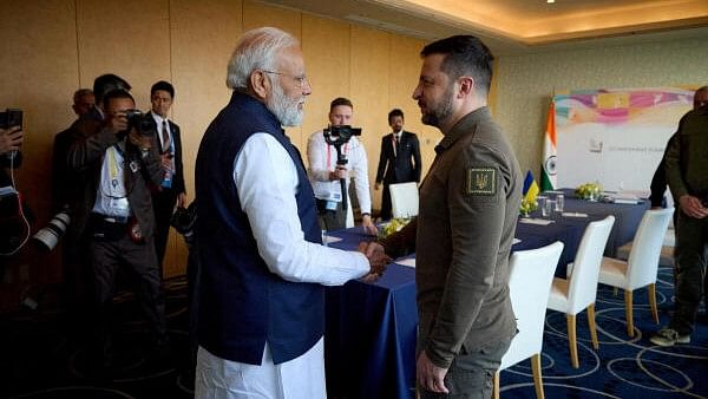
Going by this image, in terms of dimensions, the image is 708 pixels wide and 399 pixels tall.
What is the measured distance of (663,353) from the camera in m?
3.18

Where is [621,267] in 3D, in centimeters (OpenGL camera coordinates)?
(198, -50, -364)

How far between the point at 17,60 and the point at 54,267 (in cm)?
166

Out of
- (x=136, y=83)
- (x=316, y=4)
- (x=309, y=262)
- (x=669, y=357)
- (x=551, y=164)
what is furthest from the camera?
(x=551, y=164)

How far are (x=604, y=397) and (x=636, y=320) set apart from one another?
1.44 m

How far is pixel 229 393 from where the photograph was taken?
4.55ft

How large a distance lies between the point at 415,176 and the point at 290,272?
4.88 metres

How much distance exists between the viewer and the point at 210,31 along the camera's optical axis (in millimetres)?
4934

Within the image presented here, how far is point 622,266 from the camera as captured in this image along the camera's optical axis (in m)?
3.67

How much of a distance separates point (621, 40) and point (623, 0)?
91 centimetres

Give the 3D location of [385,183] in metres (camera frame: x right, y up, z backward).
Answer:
(0.39, 0.20, -6.08)

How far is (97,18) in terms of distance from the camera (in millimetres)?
4148

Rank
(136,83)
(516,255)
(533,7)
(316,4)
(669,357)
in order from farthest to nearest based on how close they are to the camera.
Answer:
1. (533,7)
2. (316,4)
3. (136,83)
4. (669,357)
5. (516,255)

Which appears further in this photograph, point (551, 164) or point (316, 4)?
point (551, 164)

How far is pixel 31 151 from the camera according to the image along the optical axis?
154 inches

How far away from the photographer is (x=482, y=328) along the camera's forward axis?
1361 millimetres

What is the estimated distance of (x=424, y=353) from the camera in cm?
137

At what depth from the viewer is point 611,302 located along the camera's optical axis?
420cm

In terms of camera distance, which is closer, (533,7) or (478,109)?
(478,109)

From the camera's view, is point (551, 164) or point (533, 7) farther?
point (551, 164)

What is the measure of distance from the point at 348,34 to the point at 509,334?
18.3ft

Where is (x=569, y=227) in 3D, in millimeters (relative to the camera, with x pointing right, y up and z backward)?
(1576, -203, -3594)

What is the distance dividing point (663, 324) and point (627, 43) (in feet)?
17.5
